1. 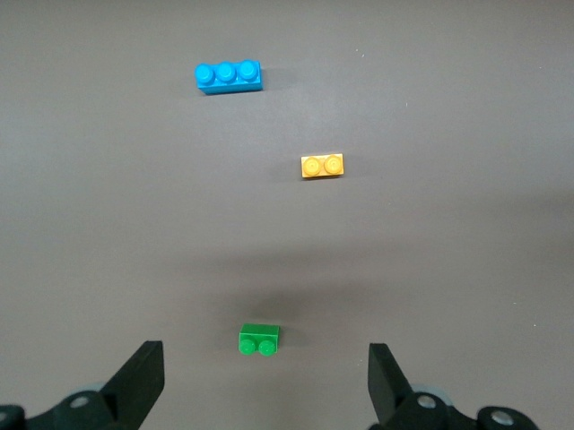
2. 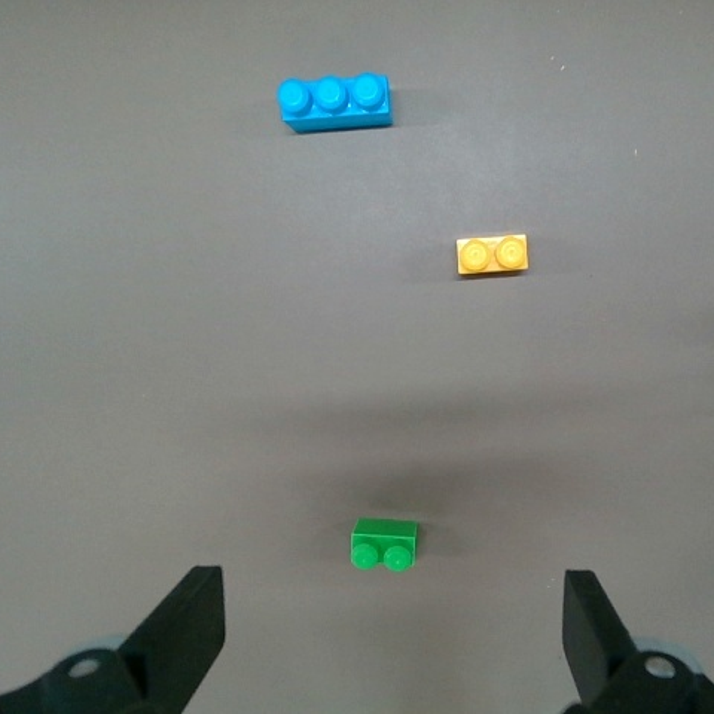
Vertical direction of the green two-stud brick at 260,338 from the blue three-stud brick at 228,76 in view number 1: down
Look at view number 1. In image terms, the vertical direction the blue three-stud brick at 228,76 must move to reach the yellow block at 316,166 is down.
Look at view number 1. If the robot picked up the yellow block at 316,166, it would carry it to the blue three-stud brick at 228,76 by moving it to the left in the frame.
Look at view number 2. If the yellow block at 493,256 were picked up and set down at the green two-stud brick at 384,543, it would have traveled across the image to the left.
